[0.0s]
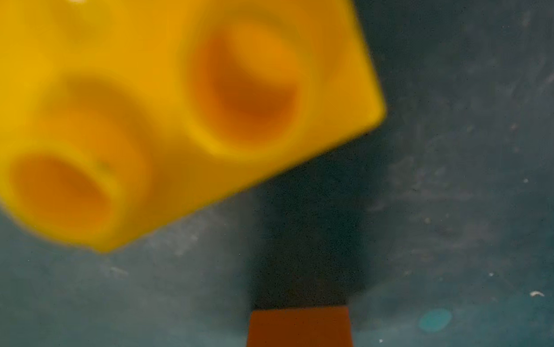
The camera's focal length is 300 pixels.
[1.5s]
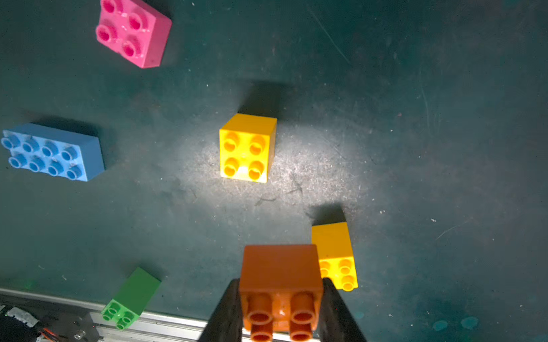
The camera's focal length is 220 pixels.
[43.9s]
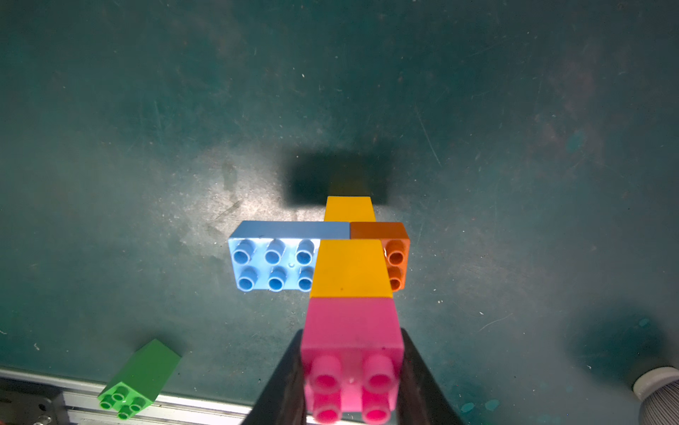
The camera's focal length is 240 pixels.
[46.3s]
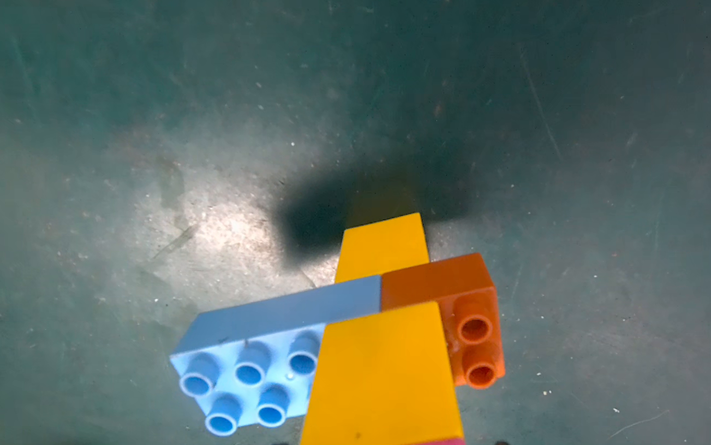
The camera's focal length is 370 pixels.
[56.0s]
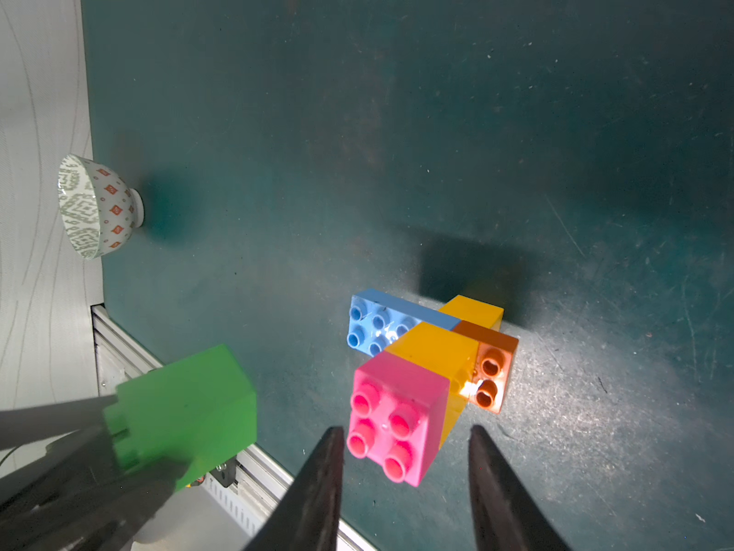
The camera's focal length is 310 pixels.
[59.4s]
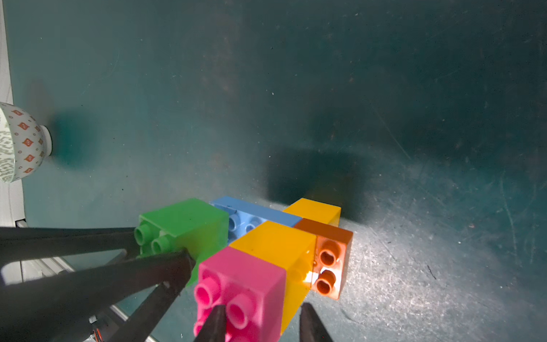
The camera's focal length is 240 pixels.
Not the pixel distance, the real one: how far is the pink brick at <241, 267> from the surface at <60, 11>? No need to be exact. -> Just about 434mm.
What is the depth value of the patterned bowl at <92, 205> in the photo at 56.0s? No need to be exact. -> About 392mm from the camera.
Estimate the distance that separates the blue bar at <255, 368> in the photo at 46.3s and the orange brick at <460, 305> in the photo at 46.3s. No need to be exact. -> Around 62mm.
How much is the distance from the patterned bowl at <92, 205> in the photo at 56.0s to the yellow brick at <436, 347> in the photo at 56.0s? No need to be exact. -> 446mm
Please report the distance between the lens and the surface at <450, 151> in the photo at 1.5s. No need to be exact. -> Somewhere near 167mm.
